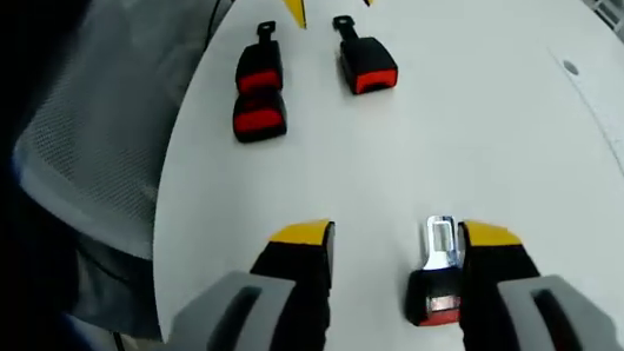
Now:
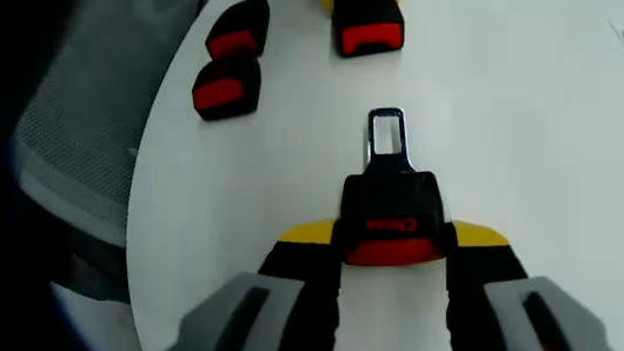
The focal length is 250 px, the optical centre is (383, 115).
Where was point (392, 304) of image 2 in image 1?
[412, 266]
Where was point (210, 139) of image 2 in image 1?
[246, 160]
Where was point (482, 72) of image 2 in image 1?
[452, 102]
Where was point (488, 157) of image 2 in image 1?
[461, 160]
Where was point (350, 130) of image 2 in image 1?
[365, 148]
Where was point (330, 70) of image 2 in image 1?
[344, 105]
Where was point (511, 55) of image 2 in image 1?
[473, 88]
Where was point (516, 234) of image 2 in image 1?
[488, 211]
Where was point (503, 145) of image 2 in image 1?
[471, 152]
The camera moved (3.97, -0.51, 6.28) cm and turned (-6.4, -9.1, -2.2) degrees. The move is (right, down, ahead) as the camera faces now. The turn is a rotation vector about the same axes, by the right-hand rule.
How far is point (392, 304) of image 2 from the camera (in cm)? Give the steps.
Same point in image 1: (412, 266)
Lens distortion: too large to triangulate
Depth ~ 10.6 cm
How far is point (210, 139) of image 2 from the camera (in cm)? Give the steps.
Same point in image 1: (246, 160)
Lens distortion: too large to triangulate
Depth ~ 15.5 cm
